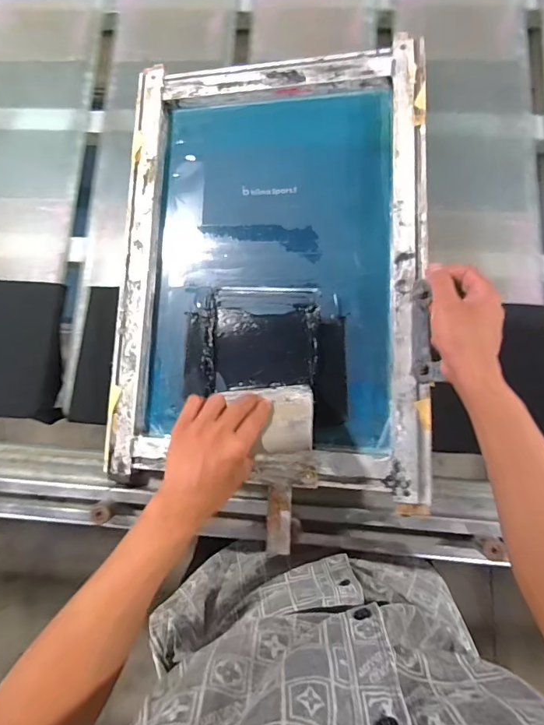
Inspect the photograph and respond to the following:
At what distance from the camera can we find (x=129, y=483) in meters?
0.58

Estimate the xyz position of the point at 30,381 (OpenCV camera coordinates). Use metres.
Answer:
(-0.336, 0.023, 0.600)

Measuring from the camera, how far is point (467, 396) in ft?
1.42

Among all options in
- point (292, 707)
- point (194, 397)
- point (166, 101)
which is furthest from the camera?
point (166, 101)

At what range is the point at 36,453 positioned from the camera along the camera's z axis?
1.934 feet

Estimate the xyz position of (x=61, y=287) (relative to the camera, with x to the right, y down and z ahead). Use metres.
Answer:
(-0.308, -0.112, 0.615)

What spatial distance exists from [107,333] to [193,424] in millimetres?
251

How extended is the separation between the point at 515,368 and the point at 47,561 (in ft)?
4.36

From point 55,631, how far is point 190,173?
52.5 cm

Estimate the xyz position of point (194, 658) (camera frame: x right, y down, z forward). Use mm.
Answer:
(-56, 204, 337)

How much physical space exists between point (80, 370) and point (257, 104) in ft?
1.44

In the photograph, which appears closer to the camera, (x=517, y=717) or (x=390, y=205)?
(x=517, y=717)

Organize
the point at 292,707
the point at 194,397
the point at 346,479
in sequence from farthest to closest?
the point at 346,479 → the point at 194,397 → the point at 292,707

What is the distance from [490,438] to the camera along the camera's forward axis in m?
0.42

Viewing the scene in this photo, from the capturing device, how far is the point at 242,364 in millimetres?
562

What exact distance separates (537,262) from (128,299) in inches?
21.63

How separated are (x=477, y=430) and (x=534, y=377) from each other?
0.24 m

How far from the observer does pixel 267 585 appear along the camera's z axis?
1.637ft

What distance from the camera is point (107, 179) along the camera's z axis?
61.7cm

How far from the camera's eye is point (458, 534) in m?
0.55

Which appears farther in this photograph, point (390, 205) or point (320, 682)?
point (390, 205)

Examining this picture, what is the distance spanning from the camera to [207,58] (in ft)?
2.05

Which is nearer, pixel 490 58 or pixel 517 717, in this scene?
pixel 517 717
